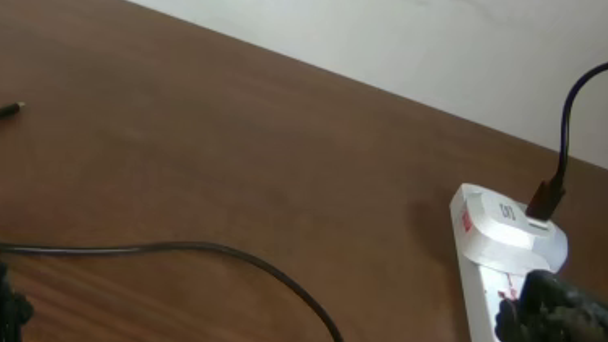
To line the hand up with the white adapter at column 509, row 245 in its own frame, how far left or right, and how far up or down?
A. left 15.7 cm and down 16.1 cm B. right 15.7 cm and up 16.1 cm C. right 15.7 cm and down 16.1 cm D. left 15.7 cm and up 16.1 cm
C
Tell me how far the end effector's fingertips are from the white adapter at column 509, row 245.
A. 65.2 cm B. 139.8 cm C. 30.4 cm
C
